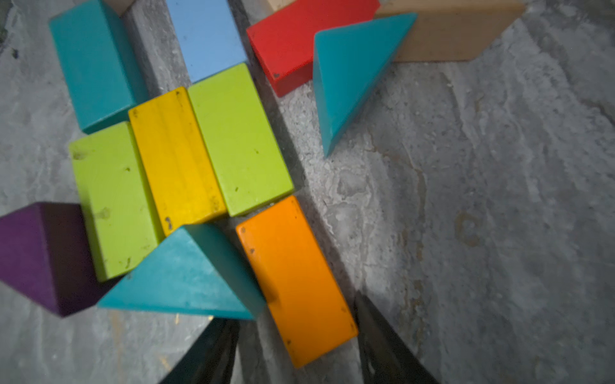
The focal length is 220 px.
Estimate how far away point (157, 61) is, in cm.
11.0
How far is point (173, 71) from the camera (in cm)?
10.9
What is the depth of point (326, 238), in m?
0.098
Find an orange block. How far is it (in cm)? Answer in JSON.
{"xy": [292, 276], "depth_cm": 8.5}
